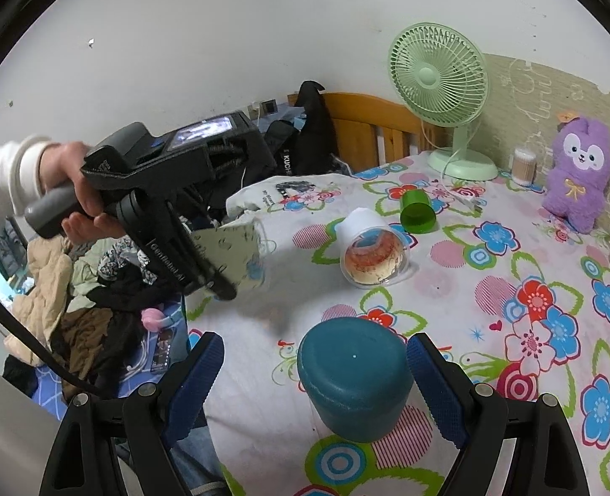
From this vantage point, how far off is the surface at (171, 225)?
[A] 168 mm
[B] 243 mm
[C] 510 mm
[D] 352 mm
[A] 168 mm

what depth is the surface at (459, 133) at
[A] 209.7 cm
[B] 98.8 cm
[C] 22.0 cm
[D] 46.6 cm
[D] 46.6 cm

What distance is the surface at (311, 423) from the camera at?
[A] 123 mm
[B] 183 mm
[B] 183 mm

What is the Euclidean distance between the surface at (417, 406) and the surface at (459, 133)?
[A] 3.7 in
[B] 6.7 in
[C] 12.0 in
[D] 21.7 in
[D] 21.7 in

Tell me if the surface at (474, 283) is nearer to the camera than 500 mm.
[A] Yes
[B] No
[A] Yes

